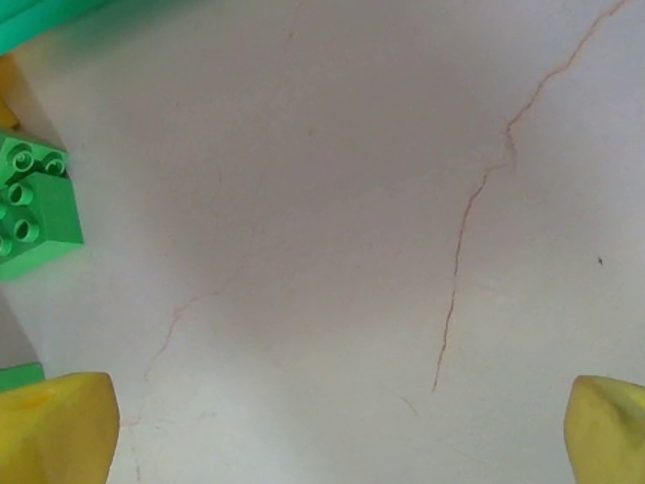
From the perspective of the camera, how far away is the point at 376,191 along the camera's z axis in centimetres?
19.6

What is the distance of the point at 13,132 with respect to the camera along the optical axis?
243 millimetres

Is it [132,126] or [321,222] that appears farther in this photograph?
[132,126]

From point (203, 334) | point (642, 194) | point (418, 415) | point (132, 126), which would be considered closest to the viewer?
point (642, 194)

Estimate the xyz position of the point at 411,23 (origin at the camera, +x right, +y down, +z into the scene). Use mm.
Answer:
(32, -78, 195)

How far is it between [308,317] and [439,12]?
117 millimetres

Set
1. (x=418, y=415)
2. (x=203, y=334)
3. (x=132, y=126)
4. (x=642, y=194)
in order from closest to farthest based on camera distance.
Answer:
(x=642, y=194), (x=418, y=415), (x=203, y=334), (x=132, y=126)

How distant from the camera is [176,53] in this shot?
0.773ft

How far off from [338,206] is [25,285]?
0.155m

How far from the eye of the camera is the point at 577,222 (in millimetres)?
170

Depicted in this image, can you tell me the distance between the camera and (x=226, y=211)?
0.719 feet

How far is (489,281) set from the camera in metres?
0.179

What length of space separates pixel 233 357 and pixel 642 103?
16.2 cm

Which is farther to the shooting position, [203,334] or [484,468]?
[203,334]

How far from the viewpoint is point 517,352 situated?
174mm

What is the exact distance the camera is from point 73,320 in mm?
245

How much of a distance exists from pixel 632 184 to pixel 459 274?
0.192ft

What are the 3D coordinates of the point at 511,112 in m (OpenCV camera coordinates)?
(0.062, -0.042, 0.180)

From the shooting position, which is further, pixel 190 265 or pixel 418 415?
pixel 190 265

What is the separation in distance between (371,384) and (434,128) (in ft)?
0.292

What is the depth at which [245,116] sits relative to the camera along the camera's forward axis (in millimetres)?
219

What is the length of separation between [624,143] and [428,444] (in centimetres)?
11.1

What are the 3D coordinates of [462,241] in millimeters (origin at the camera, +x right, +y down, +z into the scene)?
(46, 0, 183)
